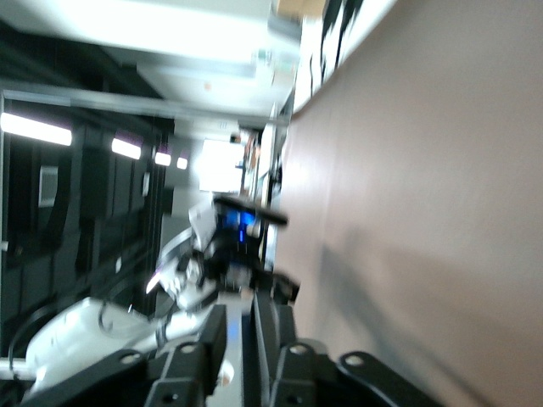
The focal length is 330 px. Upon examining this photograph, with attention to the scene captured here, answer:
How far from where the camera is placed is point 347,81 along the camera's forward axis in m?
0.59

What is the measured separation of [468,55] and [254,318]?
263 mm

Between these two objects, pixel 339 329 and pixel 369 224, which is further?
pixel 339 329

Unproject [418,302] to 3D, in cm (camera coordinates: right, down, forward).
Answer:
(13.4, 9.0, 30.1)

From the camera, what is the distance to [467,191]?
0.25 m

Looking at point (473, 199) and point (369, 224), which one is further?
point (369, 224)

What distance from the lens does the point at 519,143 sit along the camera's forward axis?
206mm

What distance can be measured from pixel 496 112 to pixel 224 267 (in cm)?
28.7

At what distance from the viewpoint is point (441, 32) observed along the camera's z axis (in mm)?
305

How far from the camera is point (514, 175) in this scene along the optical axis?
0.682ft

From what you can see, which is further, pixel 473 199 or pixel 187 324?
pixel 187 324

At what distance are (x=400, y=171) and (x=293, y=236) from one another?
0.65m

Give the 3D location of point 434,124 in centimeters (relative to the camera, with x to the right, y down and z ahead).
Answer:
(15.0, -7.5, 30.3)

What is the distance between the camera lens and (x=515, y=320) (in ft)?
0.65

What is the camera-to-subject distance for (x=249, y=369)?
0.14m

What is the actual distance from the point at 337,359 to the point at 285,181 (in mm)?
887

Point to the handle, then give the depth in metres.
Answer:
(266,315), 0.168 metres

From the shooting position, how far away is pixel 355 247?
47.5 centimetres
